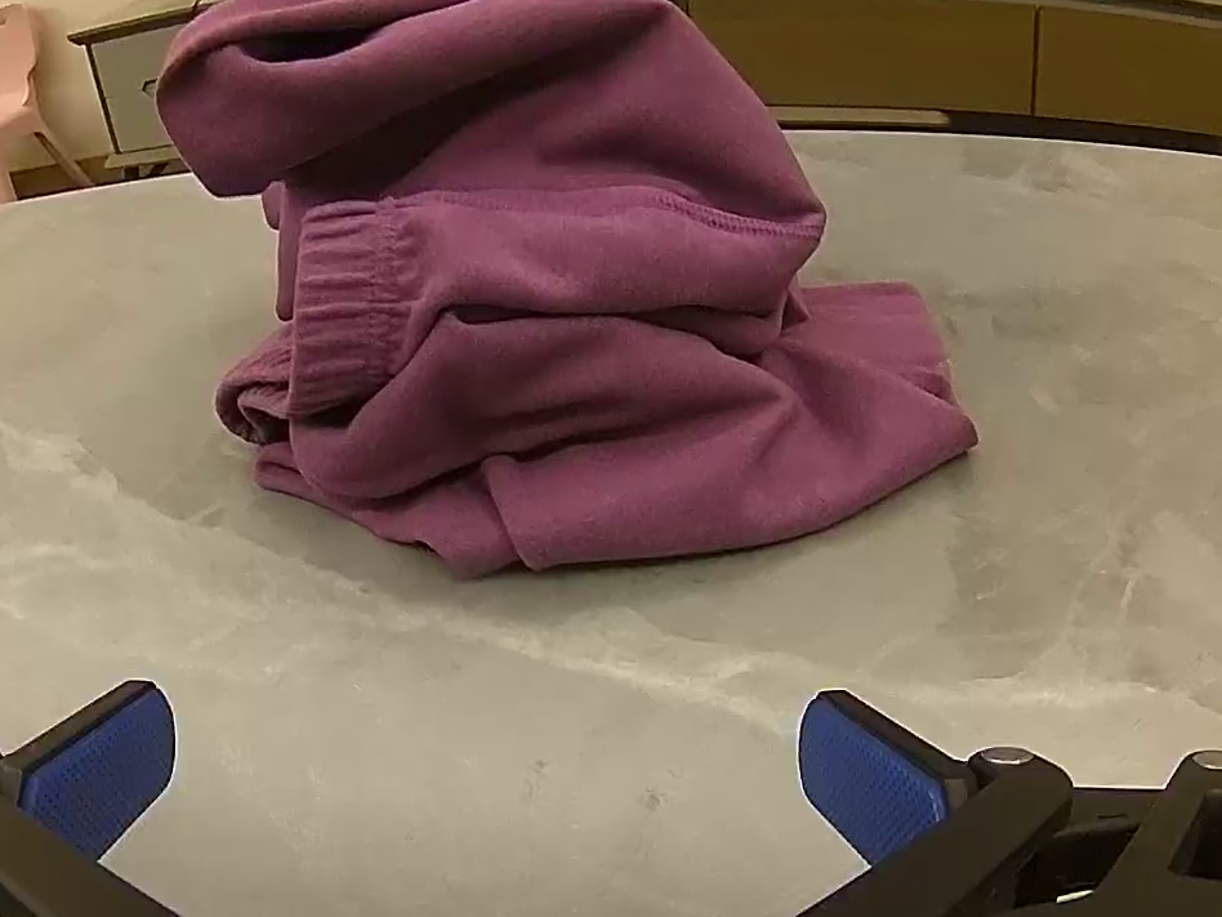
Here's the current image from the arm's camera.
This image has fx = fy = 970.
Query: Is less or more of the ribbed cuff found on the photo's left half than on its right half?
Result: more
Query: If you swept your gaze across the photo from one side edge to the other, which edge, left or right, should you start from to reach the ribbed cuff as early as possible?
Result: left
